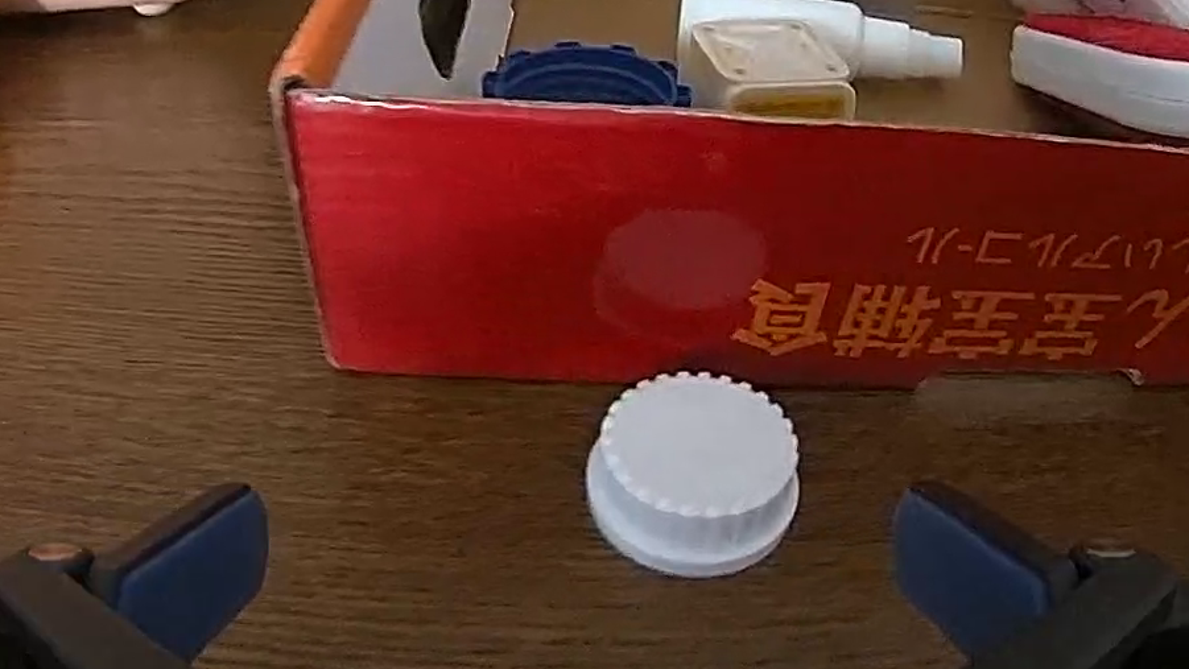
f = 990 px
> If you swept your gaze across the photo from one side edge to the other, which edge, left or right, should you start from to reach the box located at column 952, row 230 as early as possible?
Right.
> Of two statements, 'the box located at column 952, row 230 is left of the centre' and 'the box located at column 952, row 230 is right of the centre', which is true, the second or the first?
The second.
